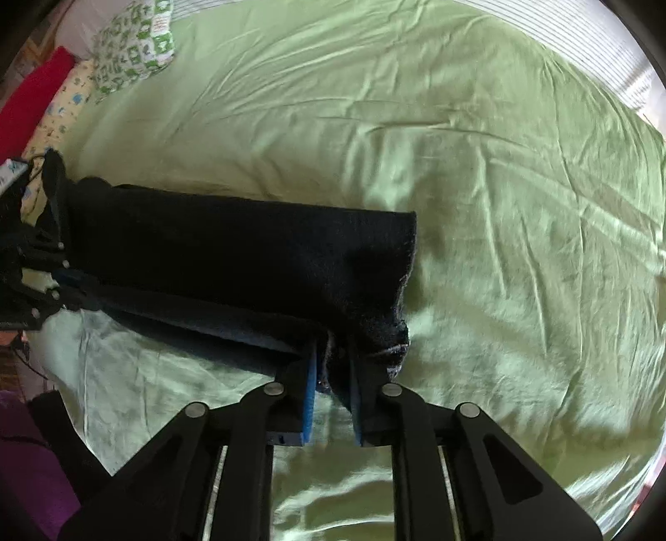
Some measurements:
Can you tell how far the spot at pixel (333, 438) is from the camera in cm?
11.8

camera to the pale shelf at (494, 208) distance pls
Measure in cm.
Pale shelf not found.

